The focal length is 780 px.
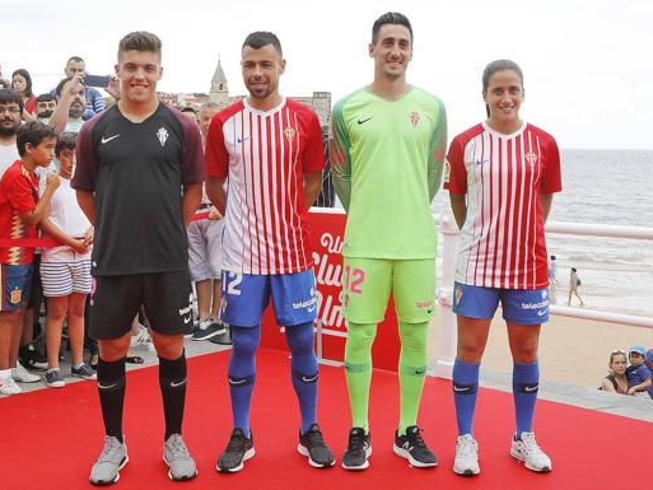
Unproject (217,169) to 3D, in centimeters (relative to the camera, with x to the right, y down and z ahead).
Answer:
(-49, -34, 353)

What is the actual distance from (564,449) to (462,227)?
1.18 m

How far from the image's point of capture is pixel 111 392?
3388mm

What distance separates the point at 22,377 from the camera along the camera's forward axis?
4.69 meters

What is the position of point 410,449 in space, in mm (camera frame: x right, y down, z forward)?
(383, 935, 3586)

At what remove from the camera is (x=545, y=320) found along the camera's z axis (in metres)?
3.47

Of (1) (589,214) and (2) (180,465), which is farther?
(1) (589,214)

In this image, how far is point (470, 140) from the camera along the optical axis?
3475mm

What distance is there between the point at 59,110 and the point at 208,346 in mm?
1967

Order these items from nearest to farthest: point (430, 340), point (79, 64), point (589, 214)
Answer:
point (79, 64)
point (430, 340)
point (589, 214)

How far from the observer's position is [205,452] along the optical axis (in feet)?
12.1

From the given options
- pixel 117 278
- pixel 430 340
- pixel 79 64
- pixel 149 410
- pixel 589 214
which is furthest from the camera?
pixel 589 214

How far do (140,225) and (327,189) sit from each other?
470 centimetres

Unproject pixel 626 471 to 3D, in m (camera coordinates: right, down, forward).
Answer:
(1.34, 1.01, 3.54)

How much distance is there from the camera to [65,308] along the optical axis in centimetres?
480

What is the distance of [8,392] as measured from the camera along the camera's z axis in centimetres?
448

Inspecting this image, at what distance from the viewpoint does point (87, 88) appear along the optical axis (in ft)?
24.6

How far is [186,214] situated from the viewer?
3402 millimetres

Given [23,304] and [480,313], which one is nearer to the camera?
[480,313]

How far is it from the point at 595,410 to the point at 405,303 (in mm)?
1571

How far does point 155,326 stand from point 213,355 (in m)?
2.16

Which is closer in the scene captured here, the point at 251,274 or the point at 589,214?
the point at 251,274

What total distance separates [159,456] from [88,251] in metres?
1.65
